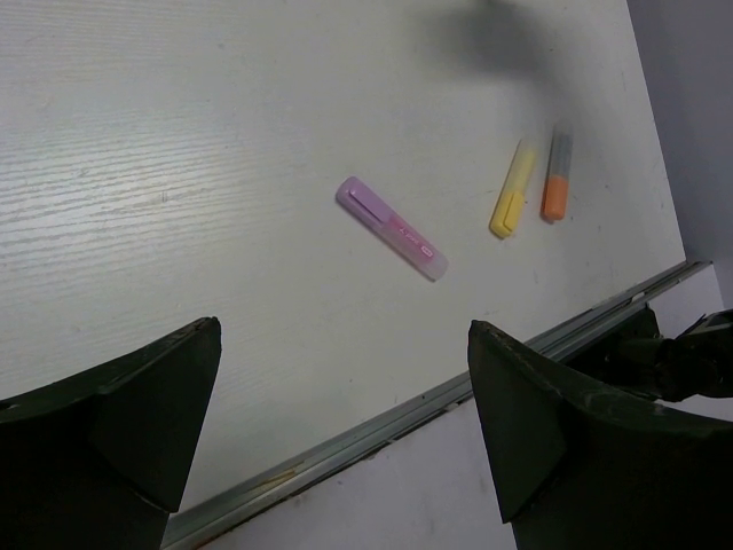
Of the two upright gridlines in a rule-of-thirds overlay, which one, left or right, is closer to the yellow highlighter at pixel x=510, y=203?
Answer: right
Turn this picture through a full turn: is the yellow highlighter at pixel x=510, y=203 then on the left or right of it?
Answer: right
